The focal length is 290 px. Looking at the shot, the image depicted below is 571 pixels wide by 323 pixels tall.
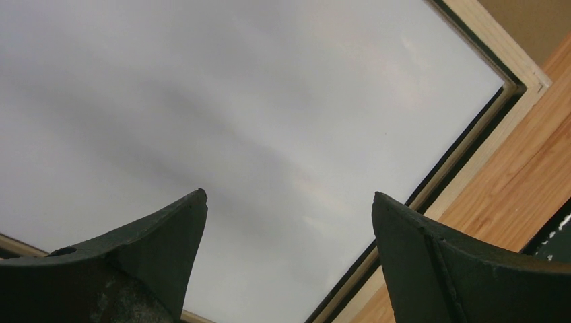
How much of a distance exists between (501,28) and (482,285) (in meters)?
0.235

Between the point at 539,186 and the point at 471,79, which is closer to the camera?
the point at 471,79

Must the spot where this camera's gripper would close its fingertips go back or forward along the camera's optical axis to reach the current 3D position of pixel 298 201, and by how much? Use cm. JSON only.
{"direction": "forward", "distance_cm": 8.8}

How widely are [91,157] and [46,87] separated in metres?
0.052

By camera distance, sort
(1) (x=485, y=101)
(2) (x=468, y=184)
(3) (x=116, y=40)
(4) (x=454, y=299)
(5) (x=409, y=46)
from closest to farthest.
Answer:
(4) (x=454, y=299) < (3) (x=116, y=40) < (5) (x=409, y=46) < (1) (x=485, y=101) < (2) (x=468, y=184)

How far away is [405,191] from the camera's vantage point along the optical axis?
0.248m

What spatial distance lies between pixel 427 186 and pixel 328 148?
0.313ft

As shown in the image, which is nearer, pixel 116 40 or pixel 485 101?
pixel 116 40

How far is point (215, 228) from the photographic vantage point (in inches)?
9.23

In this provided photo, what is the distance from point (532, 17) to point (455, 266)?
9.71 inches

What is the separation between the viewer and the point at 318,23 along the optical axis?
0.657ft

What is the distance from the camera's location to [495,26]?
0.218 m

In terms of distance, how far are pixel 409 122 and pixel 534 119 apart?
11.6cm

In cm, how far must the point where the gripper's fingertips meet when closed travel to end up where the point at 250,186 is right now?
8.4

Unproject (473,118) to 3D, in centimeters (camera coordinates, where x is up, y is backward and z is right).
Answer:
(3.8, -23.7, 15.0)

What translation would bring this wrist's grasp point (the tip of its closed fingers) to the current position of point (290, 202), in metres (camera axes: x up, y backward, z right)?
(-0.014, -0.088, 0.001)

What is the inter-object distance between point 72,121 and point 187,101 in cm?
7.8

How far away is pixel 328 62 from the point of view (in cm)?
20.9

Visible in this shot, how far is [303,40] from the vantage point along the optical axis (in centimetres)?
20.2

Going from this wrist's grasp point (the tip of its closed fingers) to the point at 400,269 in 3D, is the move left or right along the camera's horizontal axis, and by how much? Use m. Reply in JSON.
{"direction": "right", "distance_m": 0.044}

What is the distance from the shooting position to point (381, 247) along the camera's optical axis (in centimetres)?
13.4

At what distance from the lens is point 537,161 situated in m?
0.260

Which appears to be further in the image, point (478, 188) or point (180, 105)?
point (478, 188)

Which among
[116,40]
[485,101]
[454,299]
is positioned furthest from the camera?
[485,101]

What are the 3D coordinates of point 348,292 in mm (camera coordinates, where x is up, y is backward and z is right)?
(-120, -270, 54)

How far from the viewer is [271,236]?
243 millimetres

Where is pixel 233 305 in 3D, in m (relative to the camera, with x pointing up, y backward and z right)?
(-0.126, -0.258, -0.051)
